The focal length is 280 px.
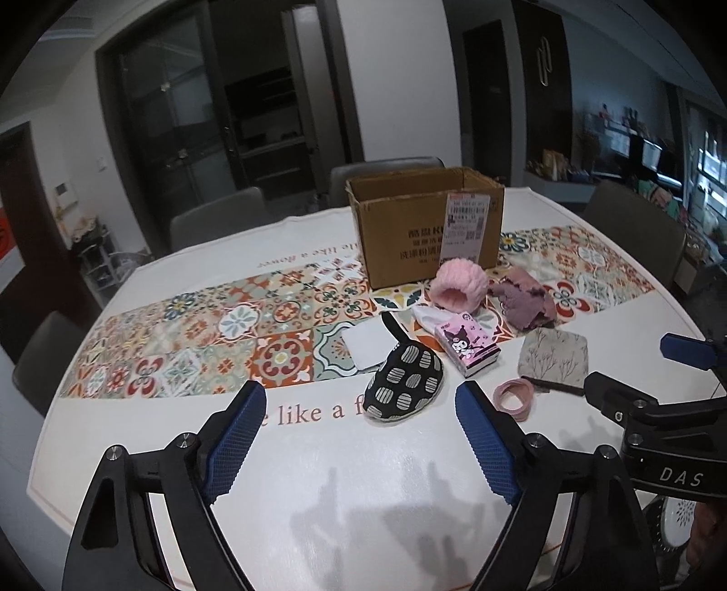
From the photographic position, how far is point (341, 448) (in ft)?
0.862

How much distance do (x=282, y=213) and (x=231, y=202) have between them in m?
2.198

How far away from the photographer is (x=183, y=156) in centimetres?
129.7

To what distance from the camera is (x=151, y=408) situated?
1.052ft

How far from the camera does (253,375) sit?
35.3 centimetres

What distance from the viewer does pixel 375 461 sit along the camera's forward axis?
0.813 feet

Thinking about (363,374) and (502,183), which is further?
(502,183)

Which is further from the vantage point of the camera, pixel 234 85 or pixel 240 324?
pixel 234 85

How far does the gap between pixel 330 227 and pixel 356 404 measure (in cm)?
49.1

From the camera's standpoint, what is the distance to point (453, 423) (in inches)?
10.43

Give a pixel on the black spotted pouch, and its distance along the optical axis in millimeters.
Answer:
[404, 379], 266 millimeters

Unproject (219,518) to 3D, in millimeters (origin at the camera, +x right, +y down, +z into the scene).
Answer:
(-149, 219, 204)

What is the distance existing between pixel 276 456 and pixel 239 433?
8.54 inches

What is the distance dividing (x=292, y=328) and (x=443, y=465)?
285 mm

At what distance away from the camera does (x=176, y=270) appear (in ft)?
2.199

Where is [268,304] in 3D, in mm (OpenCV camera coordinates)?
(-160, -9, 470)

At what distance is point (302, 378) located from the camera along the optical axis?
34.0 centimetres

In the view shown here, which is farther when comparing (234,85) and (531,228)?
(234,85)
